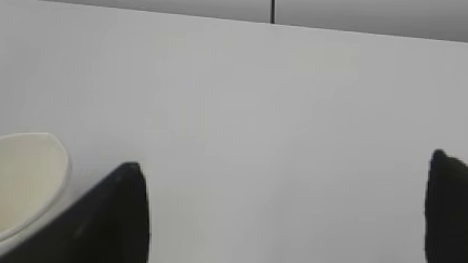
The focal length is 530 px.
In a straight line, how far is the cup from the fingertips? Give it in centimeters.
26.6 cm.
